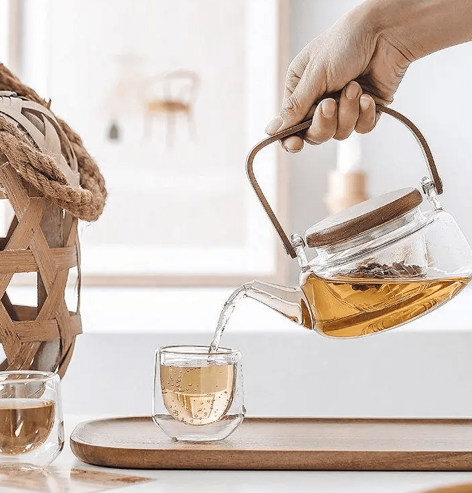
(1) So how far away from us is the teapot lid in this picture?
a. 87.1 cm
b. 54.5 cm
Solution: a.
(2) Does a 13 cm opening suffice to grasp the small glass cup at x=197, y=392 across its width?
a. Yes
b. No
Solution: a.
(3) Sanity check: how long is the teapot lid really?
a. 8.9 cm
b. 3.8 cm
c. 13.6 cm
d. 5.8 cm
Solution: a.
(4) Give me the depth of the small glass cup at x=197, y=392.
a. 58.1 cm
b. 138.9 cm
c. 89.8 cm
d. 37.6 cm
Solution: c.
